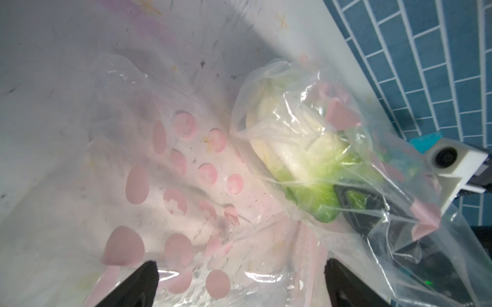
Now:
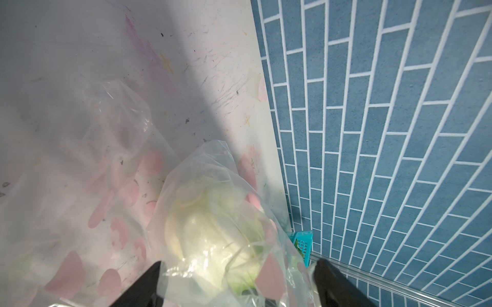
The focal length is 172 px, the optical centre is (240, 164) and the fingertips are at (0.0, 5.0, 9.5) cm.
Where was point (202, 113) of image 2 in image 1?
[216, 45]
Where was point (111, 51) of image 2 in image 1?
[87, 27]
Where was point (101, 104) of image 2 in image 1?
[109, 88]
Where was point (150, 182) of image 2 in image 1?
[193, 147]
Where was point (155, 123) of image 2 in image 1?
[169, 83]
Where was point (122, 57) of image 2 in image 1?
[99, 26]
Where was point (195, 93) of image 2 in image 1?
[197, 24]
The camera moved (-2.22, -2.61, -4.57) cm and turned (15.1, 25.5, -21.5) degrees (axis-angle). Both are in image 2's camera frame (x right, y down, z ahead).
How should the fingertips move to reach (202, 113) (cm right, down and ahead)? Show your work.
Same point in image 1: (216, 45)
Lens distortion: small
With the camera's turn undone = (216, 45) rotated by (-15.1, -25.5, 21.5) degrees = (178, 80)
Shift in y = 80 − 113 = -33 px
Pixels from centre = 80 − 164 = -84 px
Depth = (focal length × move down − pixels from centre × move ahead) ÷ shift = (172 × (-2.61) − (-84) × (-4.57)) ÷ (-33) = (-448.92 − 383.88) ÷ (-33) = -832.8 ÷ (-33) = 25.2 cm
Right of the camera ≈ -5.7 cm
Down from the camera ≈ -7.0 cm
From the fingertips = (right, down, depth) − fingertips = (-5.7, -7.0, 25.2) − (0.0, 5.0, 9.5) = (-5.7, -12.0, 15.7) cm
Between the fingers? no
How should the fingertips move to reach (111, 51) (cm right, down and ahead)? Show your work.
Same point in image 1: (87, 27)
Lens distortion: small
With the camera's turn undone = (87, 27) rotated by (-15.1, -25.5, 21.5) degrees = (32, -31)
Shift in y = -31 − 51 = -82 px
Pixels from centre = -31 − 164 = -195 px
Depth = (focal length × move down − pixels from centre × move ahead) ÷ shift = (172 × (-2.61) − (-195) × (-4.57)) ÷ (-82) = (-448.92 − 891.15) ÷ (-82) = -1340.07 ÷ (-82) = 16.3 cm
Right of the camera ≈ -12.2 cm
Down from the camera ≈ -10.1 cm
From the fingertips = (right, down, depth) − fingertips = (-12.2, -10.1, 16.3) − (0.0, 5.0, 9.5) = (-12.2, -15.1, 6.8) cm
Between the fingers? no
